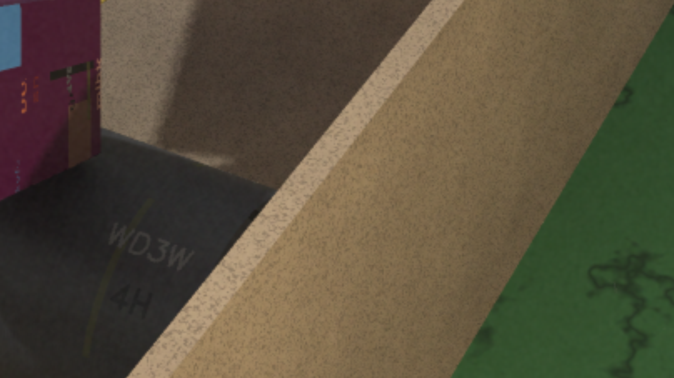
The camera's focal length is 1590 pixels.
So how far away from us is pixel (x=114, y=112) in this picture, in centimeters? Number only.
63

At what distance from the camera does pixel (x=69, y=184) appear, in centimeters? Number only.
47

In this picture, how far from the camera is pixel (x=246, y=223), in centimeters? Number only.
46

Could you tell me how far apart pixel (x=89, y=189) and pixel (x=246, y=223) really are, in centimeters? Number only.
5

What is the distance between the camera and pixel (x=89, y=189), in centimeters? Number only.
46

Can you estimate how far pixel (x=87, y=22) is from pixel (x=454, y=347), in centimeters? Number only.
16

